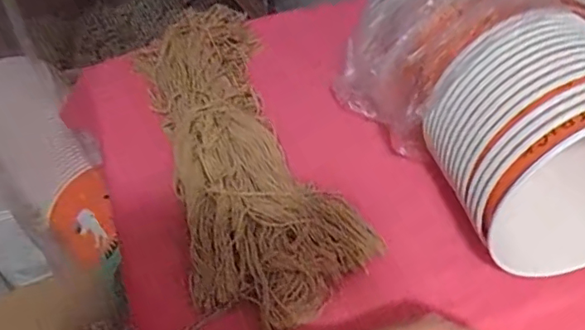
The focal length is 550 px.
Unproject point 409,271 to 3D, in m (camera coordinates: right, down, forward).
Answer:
(0.096, 0.087, 0.449)

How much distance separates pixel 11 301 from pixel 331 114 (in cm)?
64.6

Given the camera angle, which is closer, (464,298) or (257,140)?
(464,298)

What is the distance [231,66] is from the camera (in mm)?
633

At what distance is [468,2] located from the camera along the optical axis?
1.487ft

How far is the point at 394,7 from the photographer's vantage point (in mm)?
493

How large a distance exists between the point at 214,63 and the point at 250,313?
281 mm

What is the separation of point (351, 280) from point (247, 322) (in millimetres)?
86

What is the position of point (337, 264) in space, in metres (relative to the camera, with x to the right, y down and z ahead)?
(0.035, 0.077, 0.428)

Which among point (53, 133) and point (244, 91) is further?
point (53, 133)

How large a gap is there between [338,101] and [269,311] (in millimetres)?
252

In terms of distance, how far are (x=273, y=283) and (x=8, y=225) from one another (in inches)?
25.97

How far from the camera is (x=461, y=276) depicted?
450 mm

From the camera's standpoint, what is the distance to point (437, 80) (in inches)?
17.54

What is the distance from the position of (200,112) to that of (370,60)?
170 millimetres

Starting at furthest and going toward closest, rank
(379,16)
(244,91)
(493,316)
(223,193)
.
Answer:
(244,91) → (379,16) → (223,193) → (493,316)

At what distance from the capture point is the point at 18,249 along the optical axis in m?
0.955

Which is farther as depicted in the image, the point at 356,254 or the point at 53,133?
the point at 53,133

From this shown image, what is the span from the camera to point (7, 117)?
30.16 inches

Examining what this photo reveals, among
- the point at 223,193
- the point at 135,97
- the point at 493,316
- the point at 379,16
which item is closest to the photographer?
the point at 493,316

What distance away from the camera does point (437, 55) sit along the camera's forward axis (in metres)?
0.440

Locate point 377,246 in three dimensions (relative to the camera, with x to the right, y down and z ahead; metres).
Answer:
(0.070, 0.068, 0.455)

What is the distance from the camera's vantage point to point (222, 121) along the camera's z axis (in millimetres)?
524
